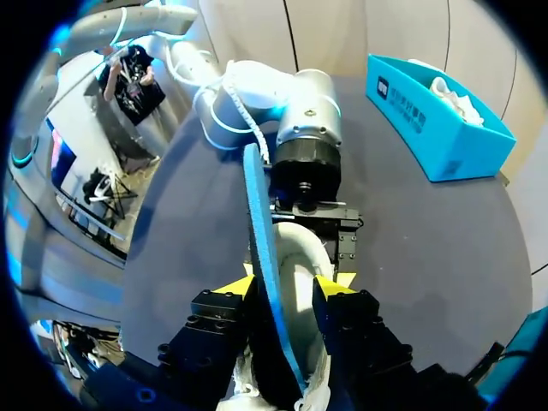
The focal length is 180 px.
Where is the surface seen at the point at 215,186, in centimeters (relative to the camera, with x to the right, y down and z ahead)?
(-13.6, -4.7, 32.7)

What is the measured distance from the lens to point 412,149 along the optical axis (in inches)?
11.45

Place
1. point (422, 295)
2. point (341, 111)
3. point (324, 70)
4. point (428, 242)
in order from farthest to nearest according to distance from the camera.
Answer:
point (324, 70), point (341, 111), point (428, 242), point (422, 295)

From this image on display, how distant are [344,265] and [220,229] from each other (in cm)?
19.6

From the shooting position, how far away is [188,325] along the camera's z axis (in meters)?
0.06

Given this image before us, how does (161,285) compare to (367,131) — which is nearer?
(161,285)

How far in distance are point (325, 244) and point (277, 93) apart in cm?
23.0

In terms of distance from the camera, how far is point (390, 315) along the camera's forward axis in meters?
0.17

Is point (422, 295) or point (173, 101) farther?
point (173, 101)

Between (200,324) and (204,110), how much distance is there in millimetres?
338

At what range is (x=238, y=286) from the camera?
99mm

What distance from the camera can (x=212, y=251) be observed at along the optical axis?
0.26 metres

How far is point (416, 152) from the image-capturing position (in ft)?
0.91

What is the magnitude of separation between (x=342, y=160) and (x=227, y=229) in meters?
0.23

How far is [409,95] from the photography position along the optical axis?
0.24m

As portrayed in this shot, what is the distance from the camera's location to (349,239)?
0.19 meters

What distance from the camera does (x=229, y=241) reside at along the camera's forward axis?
0.26 metres

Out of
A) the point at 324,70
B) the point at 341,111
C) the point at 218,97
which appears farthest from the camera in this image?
the point at 324,70

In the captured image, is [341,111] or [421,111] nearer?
[421,111]

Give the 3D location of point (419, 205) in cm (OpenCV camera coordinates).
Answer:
(21.8, -0.9, 23.7)

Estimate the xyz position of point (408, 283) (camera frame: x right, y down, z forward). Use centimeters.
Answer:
(16.3, 9.8, 18.5)

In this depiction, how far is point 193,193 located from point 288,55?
132.4cm

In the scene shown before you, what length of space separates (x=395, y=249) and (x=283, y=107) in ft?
0.88
